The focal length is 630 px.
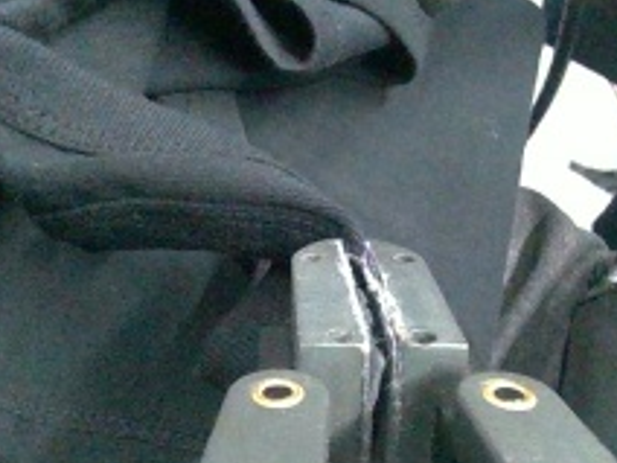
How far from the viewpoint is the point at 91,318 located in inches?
5.83

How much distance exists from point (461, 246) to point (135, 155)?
0.415 ft

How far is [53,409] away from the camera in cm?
13.3

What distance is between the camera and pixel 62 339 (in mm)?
142

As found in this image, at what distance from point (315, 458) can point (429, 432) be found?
2.7cm

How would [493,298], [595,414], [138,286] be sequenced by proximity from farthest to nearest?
1. [595,414]
2. [493,298]
3. [138,286]

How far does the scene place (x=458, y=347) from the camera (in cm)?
8.2

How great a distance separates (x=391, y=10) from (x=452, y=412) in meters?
0.17

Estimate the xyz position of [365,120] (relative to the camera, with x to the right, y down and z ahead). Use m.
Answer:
(0.020, -0.039, 0.227)

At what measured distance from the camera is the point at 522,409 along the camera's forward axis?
0.07 m

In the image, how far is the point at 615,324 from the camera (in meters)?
0.25

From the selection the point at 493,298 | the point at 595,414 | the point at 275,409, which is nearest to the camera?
the point at 275,409

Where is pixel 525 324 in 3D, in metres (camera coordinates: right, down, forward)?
(0.091, 0.039, 0.266)

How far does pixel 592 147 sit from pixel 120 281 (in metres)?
1.55

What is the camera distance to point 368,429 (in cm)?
8.2

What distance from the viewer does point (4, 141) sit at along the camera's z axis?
12.0 centimetres

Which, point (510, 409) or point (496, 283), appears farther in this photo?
point (496, 283)

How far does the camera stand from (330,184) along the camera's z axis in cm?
20.3

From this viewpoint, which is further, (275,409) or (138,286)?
(138,286)

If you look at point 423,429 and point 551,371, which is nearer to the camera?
point 423,429

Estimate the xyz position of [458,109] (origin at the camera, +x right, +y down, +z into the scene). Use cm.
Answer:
(5.9, -4.8, 25.3)

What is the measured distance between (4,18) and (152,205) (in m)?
0.07
